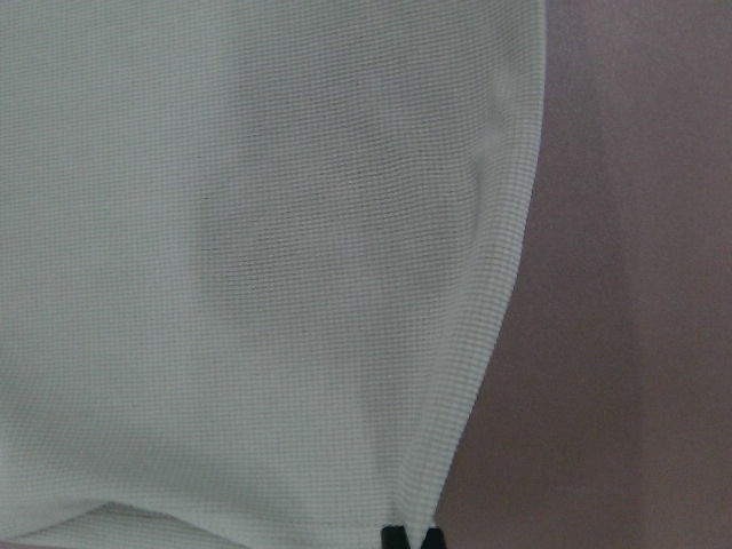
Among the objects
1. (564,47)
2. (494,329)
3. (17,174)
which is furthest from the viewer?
(17,174)

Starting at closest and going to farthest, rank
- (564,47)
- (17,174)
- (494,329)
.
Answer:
(494,329) < (564,47) < (17,174)

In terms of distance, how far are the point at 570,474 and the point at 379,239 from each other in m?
0.110

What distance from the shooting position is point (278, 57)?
21.7 centimetres

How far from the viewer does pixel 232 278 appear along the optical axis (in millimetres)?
212

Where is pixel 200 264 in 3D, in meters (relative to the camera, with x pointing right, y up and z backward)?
(-0.068, 0.003, -0.214)

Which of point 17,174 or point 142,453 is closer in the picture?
point 142,453

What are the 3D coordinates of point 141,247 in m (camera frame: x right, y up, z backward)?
(-0.094, 0.010, -0.219)

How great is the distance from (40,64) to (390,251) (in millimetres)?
179

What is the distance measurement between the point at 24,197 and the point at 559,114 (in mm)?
226

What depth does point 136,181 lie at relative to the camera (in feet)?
0.727

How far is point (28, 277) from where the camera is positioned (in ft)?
0.746

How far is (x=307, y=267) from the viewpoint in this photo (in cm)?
20.8

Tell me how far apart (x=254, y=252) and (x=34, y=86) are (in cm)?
12.9

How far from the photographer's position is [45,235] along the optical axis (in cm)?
22.8

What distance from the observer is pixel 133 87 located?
226mm

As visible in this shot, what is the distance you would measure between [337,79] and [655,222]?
132 millimetres

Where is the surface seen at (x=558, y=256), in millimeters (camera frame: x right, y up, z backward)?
(71, 6, -195)

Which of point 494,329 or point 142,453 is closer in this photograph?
point 494,329

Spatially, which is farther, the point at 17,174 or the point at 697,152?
the point at 17,174

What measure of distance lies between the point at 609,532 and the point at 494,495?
4.1 centimetres

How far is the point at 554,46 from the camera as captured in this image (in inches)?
7.88

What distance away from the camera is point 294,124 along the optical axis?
21.4 centimetres
